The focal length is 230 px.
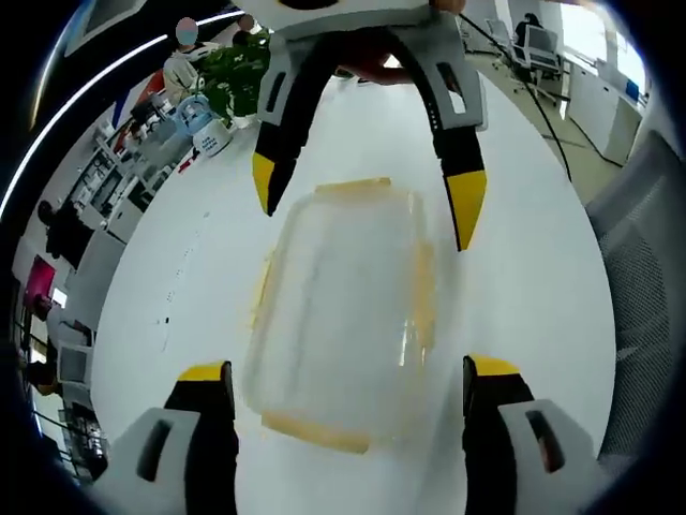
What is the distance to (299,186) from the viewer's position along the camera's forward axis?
31.5 centimetres

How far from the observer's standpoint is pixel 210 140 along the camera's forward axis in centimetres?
50.4

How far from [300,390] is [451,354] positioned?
13.3 cm

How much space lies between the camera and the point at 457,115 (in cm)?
8.1

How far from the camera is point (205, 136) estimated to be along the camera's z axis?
1.612 feet

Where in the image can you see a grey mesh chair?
[644,258]

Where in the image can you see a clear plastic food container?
(343, 310)

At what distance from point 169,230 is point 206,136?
29.2 cm

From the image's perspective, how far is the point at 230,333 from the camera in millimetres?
226

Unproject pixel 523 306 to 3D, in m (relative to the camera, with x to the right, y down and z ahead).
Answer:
(0.155, 0.043, 0.151)

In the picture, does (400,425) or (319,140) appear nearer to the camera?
(400,425)

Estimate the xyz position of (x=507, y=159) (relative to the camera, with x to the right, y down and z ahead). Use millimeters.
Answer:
(220, -134, 233)

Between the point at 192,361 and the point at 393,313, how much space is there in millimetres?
259

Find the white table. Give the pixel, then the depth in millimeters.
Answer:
(535, 267), 162 millimeters

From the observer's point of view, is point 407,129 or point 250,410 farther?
point 407,129

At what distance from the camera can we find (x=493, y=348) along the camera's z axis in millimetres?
145

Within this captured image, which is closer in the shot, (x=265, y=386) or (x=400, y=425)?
(x=400, y=425)

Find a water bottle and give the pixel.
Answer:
(205, 118)

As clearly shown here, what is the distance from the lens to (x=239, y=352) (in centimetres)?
21.0

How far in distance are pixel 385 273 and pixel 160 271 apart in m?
0.442

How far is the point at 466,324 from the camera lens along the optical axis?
16.3 centimetres
